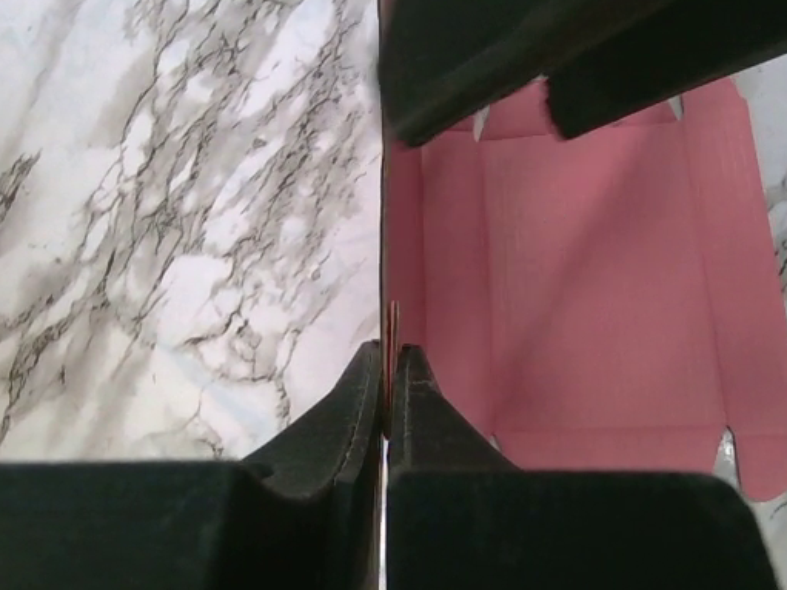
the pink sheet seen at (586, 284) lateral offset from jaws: Right: 6.8 centimetres
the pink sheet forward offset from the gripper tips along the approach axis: 6.2 centimetres
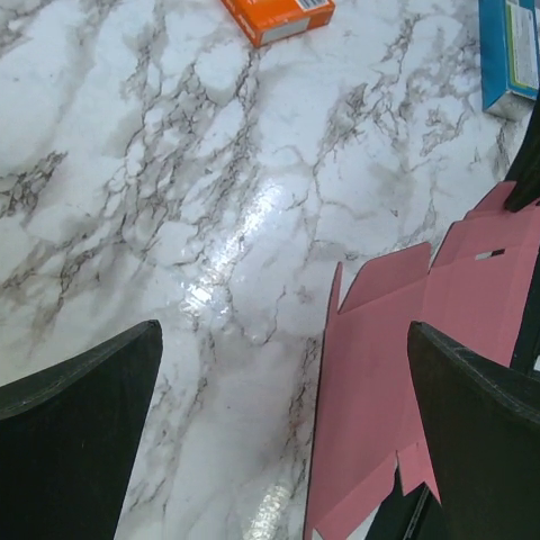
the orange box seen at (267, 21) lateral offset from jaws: Left: 2.7 centimetres
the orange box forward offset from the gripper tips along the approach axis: 39.1 centimetres
